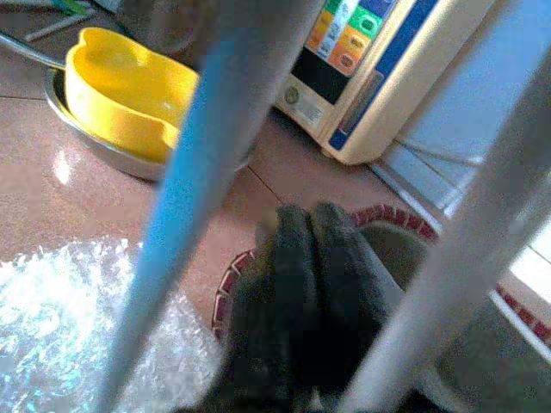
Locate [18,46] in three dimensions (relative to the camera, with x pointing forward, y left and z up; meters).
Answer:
(0.231, 0.169, 0.104)

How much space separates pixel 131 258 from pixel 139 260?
88mm

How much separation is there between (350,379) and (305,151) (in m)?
0.354

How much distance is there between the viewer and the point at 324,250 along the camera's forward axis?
0.072 metres

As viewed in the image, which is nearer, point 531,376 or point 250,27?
point 250,27

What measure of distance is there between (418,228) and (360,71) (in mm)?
191

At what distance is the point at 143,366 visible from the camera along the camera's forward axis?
123 mm

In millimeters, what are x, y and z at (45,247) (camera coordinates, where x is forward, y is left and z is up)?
(176, 116, -23)

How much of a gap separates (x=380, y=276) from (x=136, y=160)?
192mm

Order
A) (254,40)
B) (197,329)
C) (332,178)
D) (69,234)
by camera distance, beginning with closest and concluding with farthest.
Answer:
1. (254,40)
2. (197,329)
3. (69,234)
4. (332,178)

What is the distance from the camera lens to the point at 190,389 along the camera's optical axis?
123 mm

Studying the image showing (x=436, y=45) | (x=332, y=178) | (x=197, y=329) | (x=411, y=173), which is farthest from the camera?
(x=411, y=173)

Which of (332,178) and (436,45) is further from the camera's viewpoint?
(332,178)

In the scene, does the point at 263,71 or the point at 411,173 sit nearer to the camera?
the point at 263,71

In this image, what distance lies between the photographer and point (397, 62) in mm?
318

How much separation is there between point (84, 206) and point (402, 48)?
289mm

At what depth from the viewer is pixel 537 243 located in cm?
40.2

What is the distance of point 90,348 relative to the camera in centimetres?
12.2

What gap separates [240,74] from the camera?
0.105m

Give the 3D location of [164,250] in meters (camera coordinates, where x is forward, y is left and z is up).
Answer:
(0.069, 0.022, -0.010)

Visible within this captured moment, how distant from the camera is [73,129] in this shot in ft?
0.711

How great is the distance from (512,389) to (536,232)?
16.64 inches

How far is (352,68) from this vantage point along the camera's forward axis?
0.343 m
